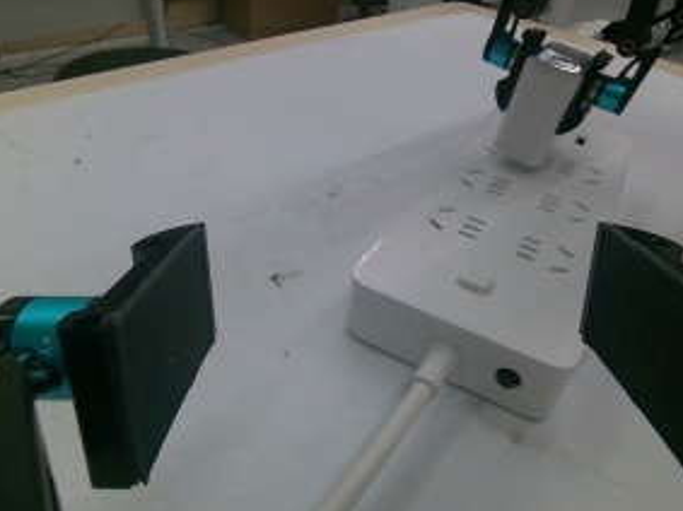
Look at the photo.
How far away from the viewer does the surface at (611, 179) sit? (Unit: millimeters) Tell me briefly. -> The estimated depth of the surface at (611, 179) from the camera is 272 millimeters.
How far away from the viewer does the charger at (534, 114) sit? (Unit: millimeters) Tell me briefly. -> The estimated depth of the charger at (534, 114) from the camera is 252 millimeters.
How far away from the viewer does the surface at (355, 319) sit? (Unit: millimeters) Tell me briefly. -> The estimated depth of the surface at (355, 319) from the camera is 204 millimeters.
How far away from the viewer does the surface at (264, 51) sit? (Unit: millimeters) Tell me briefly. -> The estimated depth of the surface at (264, 51) from the camera is 497 millimeters.
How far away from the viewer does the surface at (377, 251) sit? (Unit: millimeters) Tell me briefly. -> The estimated depth of the surface at (377, 251) from the camera is 207 millimeters.
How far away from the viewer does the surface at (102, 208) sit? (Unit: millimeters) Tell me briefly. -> The estimated depth of the surface at (102, 208) from the camera is 269 millimeters.
